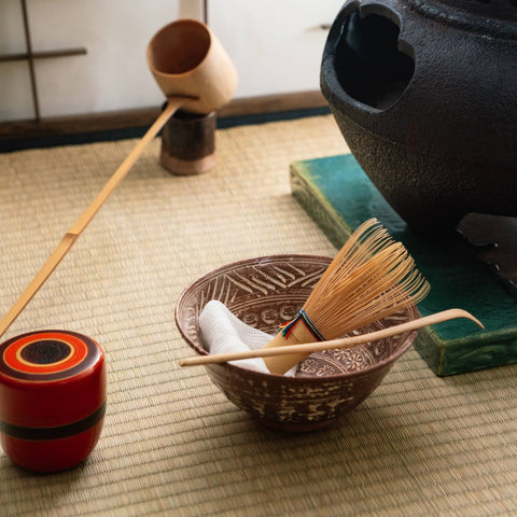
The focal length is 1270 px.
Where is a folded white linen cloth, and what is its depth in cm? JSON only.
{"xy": [233, 336], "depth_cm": 72.7}
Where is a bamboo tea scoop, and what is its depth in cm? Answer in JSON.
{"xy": [333, 341], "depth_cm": 69.3}
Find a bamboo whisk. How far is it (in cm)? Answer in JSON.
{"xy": [352, 292], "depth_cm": 72.2}
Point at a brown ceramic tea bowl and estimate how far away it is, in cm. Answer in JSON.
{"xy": [266, 313], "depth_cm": 79.6}
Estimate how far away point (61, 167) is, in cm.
110.4
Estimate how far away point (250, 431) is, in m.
0.76
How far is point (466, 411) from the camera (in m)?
0.78
